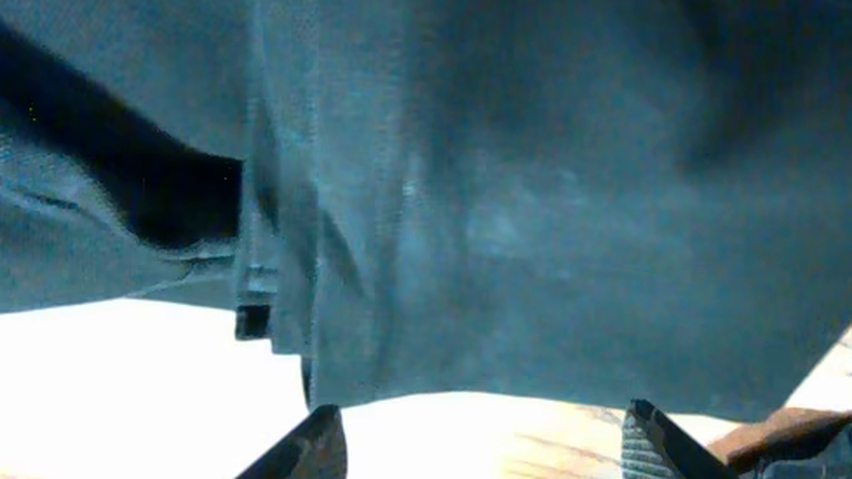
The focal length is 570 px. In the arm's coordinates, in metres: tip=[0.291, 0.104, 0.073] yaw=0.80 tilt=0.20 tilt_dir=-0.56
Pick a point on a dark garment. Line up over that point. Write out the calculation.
Dark garment: at (558, 164)
Where the gripper would land: (470, 201)
Error right in the picture ~ 0.024 m
Error up in the picture ~ 0.012 m
Picture right, in the arm's axes = (cos(yaw), sin(yaw)) = (cos(0.80), sin(0.80)) = (0.697, 0.717)
Picture up, in the arm's axes = (-sin(yaw), cos(yaw)) = (-0.717, 0.697)
Move = error right * picture right + error up * picture up = 0.024 * (0.697, 0.717) + 0.012 * (-0.717, 0.697) = (0.008, 0.026) m
New position = tip + move = (0.291, 0.104) + (0.008, 0.026) = (0.299, 0.130) m
Distance to move = sqrt(0.008**2 + 0.026**2) = 0.027 m
Lined up before moving (within 0.02 m)? 0.027 >= 0.02, so no
